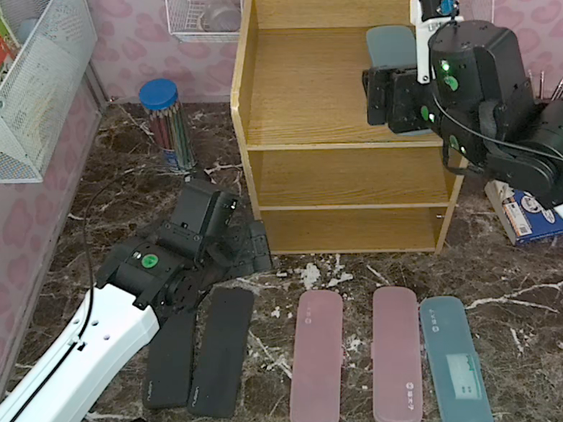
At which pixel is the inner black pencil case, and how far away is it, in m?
(226, 343), 0.869 m
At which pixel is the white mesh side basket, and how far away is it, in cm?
(15, 135), 74.0 cm
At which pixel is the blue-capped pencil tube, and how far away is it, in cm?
(159, 97), 97.0 cm
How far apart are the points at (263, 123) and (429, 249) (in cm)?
41.0
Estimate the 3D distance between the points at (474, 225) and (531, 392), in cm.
30.1
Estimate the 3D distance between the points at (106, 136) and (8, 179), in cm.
37.4
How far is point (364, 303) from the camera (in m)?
0.922
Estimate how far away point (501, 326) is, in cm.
90.0
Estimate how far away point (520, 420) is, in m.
0.806
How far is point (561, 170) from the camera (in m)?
0.415
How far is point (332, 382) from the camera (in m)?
0.837
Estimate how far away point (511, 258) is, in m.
0.982
